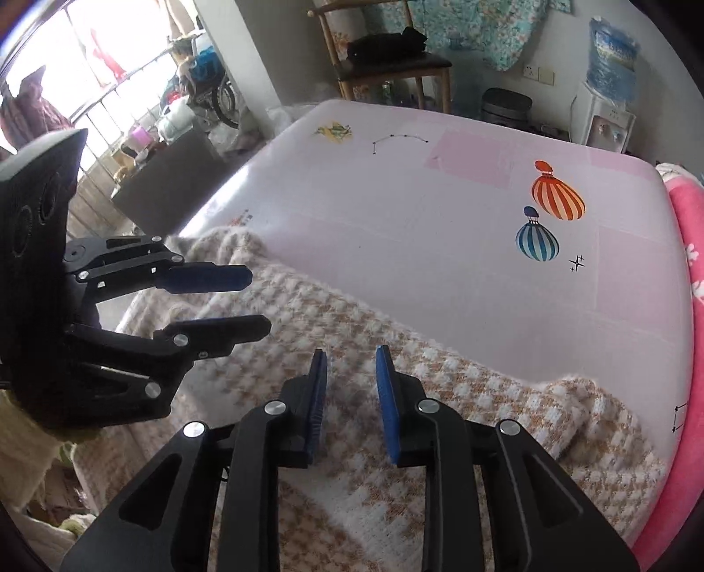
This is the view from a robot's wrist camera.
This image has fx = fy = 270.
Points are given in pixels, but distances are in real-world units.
How far is the spot at <557, 187> away from the spot at <188, 232>? Reply in plain English.
It's about 45.3 centimeters.
What's the length of the vector from the spot at <243, 243> to the spot at <339, 355>? Reply in plain English.
About 13.1 centimeters apart.
Is it the spot at <149, 206> or the spot at <557, 187> that's farther from the camera? Reply in plain English.
That would be the spot at <149, 206>.
I'm checking: the spot at <188, 232> further than 70 centimeters from the camera? (Y/N)
N
